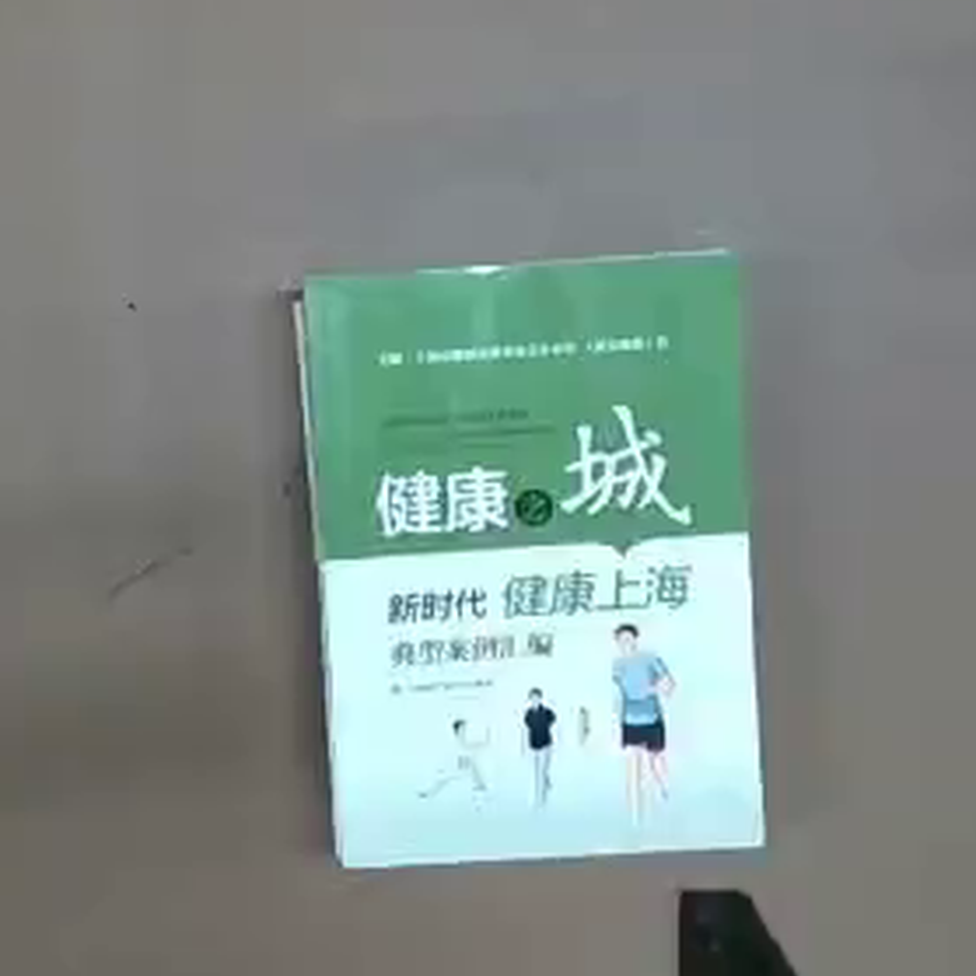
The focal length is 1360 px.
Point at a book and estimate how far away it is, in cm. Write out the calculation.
Location: (526, 470)
Opposite edges: (516, 266), (547, 856)
Size in the image = sqrt((547 - 516)^2 + (856 - 266)^2) = 591 px
True size ≈ 23.9 cm
Depth = focal length * true size / size in the image = 1360 * 23.9 / 591 = 55.0 cm
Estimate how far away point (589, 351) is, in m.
0.54
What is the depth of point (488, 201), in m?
0.58
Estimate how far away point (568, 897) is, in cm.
59.3
